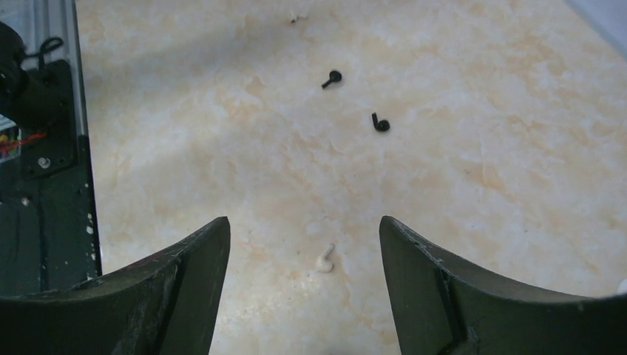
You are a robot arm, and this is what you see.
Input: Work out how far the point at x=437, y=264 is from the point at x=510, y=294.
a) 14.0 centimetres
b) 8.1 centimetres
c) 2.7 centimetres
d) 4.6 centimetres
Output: c
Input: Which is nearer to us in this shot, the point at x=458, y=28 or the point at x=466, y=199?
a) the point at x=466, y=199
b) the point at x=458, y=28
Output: a
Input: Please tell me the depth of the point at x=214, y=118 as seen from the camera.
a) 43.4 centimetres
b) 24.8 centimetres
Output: a
